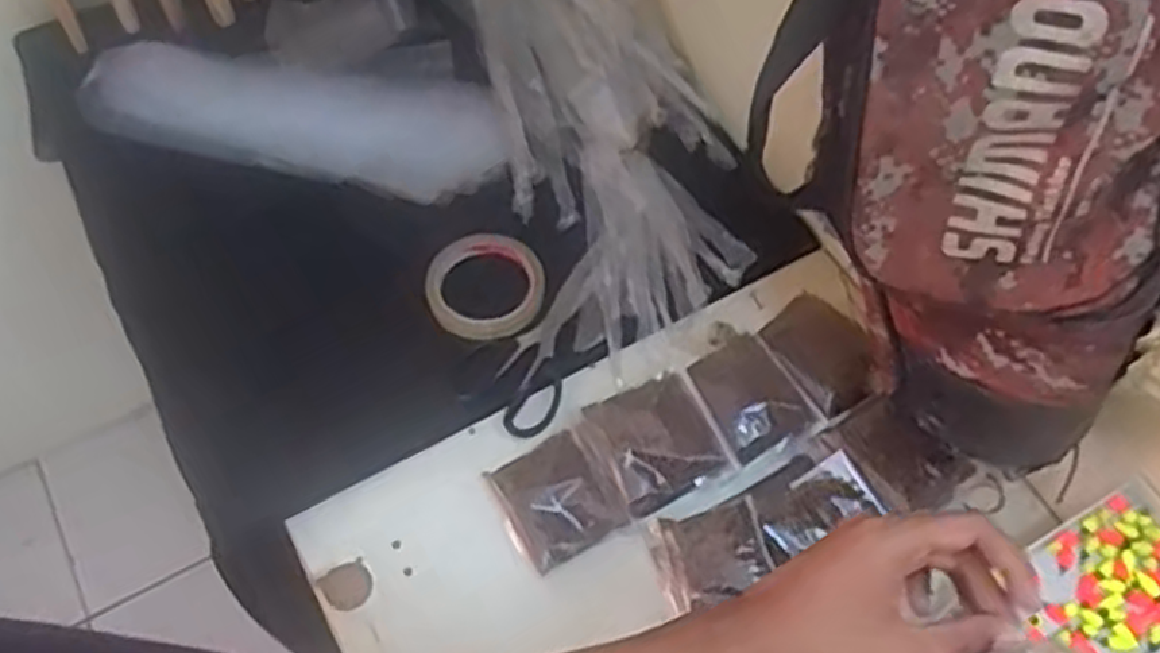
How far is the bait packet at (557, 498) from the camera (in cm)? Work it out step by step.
Edge pixels: (512, 532), (619, 471)
Actual size ≈ 9.0 cm
Apparent size = √((619 - 512)² + (532 - 471)²) = 123 px
Focal length ≈ 990 px
Distance from the camera = focal length · actual size / apparent size = 990 · 9.0 / 123 = 72.4 cm
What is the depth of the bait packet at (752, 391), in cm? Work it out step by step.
Edge pixels: (720, 347), (779, 441)
Actual size ≈ 8.4 cm
Apparent size = √((779 - 720)² + (441 - 347)²) = 111 px
Distance from the camera = focal length · actual size / apparent size = 990 · 8.4 / 111 = 74.9 cm
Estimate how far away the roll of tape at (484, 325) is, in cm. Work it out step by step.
Edge pixels: (424, 287), (545, 287)
Actual size ≈ 9.9 cm
Apparent size = 545 - 424 = 121 px
Distance from the camera = focal length · actual size / apparent size = 990 · 9.9 / 121 = 81.0 cm
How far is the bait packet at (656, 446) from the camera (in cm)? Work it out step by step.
Edge pixels: (626, 390), (677, 498)
Actual size ≈ 8.9 cm
Apparent size = √((677 - 626)² + (498 - 390)²) = 119 px
Distance from the camera = focal length · actual size / apparent size = 990 · 8.9 / 119 = 74.0 cm
